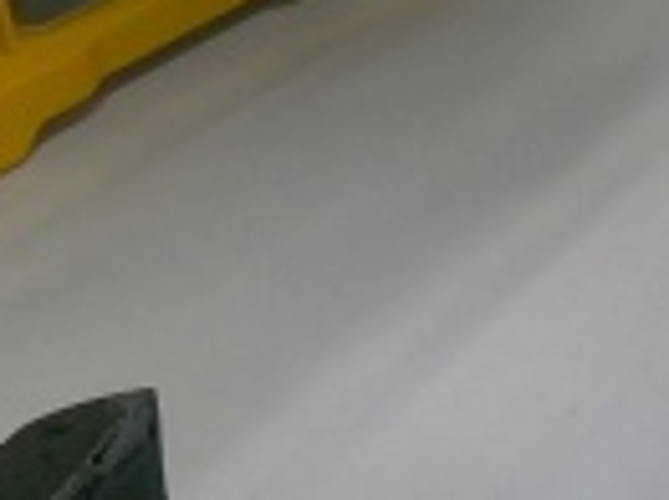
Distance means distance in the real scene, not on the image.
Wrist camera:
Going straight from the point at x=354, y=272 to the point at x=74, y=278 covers 0.071 metres.
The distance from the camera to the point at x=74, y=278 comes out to 0.291 metres.
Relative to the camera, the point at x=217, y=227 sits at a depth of 0.305 metres.
